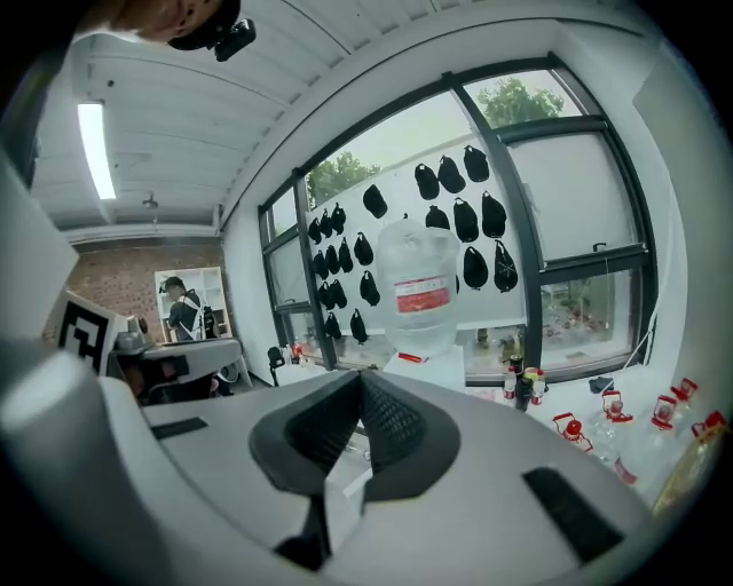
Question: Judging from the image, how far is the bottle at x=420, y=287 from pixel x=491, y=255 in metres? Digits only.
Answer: 0.7

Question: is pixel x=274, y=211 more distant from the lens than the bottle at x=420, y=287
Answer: Yes.

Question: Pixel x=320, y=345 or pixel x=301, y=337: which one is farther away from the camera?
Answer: pixel x=301, y=337

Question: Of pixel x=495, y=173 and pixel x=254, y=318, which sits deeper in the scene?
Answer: pixel x=254, y=318

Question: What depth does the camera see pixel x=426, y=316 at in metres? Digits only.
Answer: 0.5

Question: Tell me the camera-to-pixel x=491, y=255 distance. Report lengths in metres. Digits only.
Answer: 0.9

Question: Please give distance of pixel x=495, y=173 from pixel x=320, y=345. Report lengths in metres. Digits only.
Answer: 2.0

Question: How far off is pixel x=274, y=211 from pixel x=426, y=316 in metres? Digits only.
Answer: 2.4

